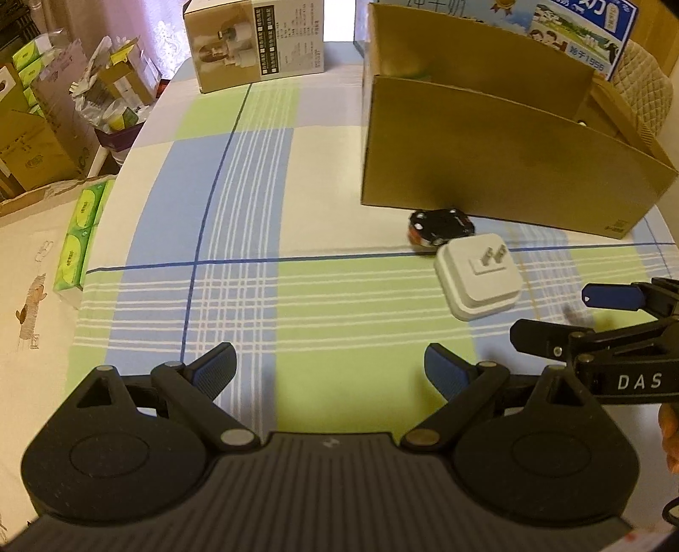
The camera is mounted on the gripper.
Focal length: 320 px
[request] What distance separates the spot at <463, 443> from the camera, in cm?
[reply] 5.5 centimetres
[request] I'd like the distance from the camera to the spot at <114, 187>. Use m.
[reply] 0.287 metres
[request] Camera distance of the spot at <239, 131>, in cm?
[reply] 32.4 centimetres
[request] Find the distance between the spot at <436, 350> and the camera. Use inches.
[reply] 5.1 inches
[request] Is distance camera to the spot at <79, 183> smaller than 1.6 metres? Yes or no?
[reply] yes
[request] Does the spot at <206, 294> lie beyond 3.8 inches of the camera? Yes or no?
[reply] yes
